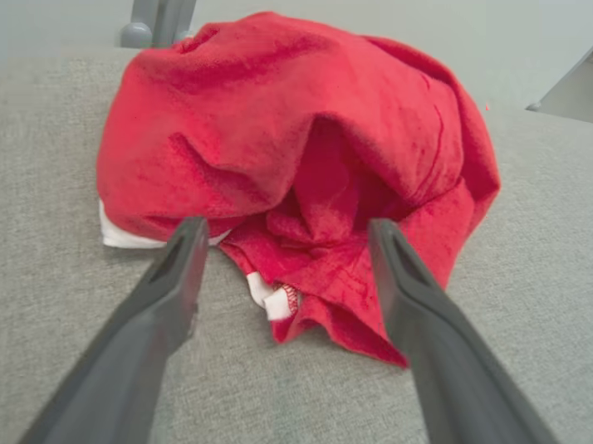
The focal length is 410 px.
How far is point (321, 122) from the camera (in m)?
0.147
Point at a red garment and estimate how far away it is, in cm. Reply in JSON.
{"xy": [282, 130], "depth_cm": 14.2}
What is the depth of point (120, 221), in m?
0.163
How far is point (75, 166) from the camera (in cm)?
20.6
